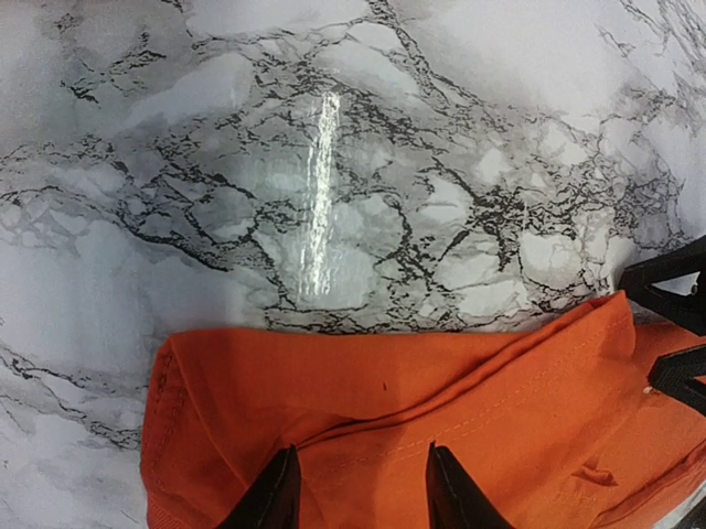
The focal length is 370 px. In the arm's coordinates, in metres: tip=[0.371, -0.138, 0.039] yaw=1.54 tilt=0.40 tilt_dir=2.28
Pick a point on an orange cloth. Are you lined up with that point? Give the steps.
Orange cloth: pixel (545, 413)
Spot straight below the gripper: (345, 429)
Gap right in the picture ≈ 0.090 m
Gap up in the picture ≈ -0.017 m (measured parallel to the ground, though from here the point appears above the landing spot)
Picture right, in the arm's axes = (cos(yaw), sin(yaw)) = (cos(1.54), sin(1.54)) = (0.031, 1.000)
Picture up, in the arm's axes = (-sin(yaw), cos(yaw)) = (-1.000, 0.031)
Move = gap right × picture right + gap up × picture up = 0.090 × (0.031, 1.000) + (-0.017) × (-1.000, 0.031) = (0.020, 0.089) m
New position = tip + move = (0.371, -0.138) + (0.020, 0.089) = (0.391, -0.049) m
Distance to move = √(0.020² + 0.089²) = 0.091 m
Lined up (within 0.02 m)? 0.091 ≥ 0.02, so no
